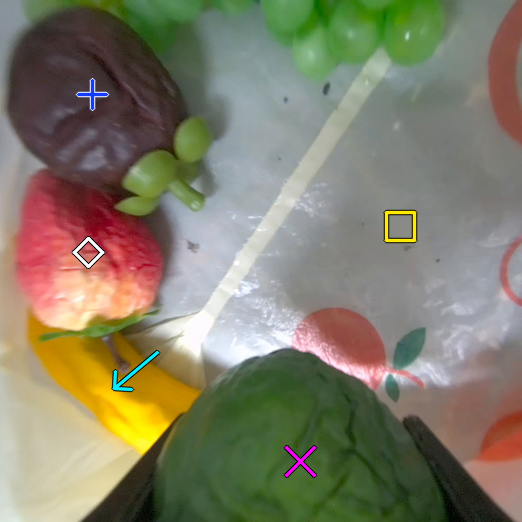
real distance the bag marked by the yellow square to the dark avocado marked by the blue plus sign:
4.7 inches
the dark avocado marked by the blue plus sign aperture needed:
2.1 inches
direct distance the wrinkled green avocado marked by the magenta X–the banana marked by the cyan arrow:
4.4 inches
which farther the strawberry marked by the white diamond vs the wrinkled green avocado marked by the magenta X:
the strawberry
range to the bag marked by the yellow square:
4.8 inches
